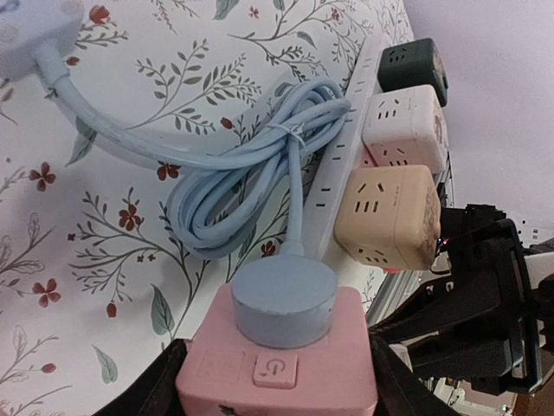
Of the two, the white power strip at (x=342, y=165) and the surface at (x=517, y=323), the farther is the white power strip at (x=342, y=165).
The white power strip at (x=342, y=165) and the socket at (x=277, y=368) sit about six inches from each other.
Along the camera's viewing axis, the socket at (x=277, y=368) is three inches out.
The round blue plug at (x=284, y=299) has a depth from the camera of three inches.
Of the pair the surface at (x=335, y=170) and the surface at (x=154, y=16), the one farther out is the surface at (x=335, y=170).
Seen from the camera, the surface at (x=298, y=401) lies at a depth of three inches.
